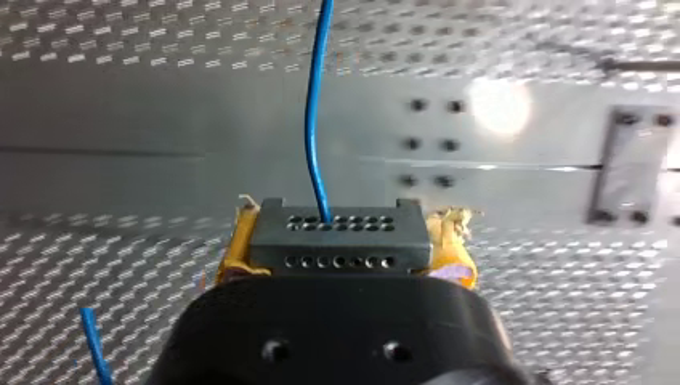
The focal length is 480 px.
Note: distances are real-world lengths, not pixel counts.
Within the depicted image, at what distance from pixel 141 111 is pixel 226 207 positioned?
9.8cm

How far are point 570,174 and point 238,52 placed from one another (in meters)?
0.295

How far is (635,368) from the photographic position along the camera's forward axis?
18.79 inches

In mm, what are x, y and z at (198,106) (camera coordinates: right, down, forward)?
(-111, -77, 374)

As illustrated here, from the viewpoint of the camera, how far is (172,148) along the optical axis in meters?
0.382

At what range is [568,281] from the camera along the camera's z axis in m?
0.449

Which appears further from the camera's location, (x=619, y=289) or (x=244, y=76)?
(x=619, y=289)

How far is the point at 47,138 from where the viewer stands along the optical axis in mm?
376

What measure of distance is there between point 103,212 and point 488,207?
324 mm

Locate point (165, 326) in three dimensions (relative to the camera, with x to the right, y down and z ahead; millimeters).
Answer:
(-153, 105, 422)

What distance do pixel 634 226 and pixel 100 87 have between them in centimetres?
46.3

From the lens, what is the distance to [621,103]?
40.2 centimetres

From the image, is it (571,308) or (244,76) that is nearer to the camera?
(244,76)

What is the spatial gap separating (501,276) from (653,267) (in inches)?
5.54

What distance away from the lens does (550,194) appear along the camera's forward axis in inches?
16.72

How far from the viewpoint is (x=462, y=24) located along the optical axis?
383mm

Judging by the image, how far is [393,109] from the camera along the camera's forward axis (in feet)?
1.311

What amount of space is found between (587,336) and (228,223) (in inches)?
13.93

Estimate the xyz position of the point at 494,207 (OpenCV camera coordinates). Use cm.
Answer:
(13.5, 0.2, 42.7)

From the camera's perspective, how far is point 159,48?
36.3 centimetres
